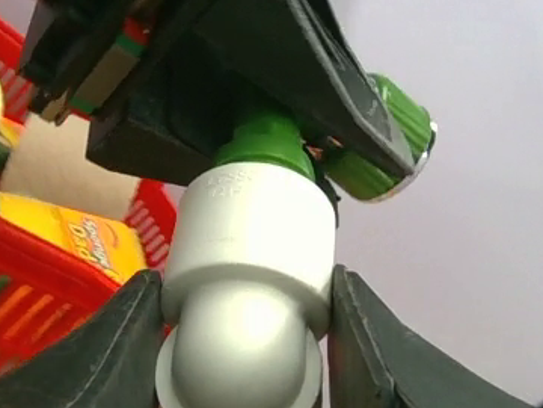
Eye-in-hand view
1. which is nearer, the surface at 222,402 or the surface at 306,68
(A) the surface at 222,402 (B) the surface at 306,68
(A)
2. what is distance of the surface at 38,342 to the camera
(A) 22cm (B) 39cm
(B)
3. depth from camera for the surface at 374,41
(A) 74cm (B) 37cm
(A)
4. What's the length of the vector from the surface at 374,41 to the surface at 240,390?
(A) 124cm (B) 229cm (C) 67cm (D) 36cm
(C)
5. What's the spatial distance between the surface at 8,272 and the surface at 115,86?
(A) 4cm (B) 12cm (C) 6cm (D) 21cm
(D)
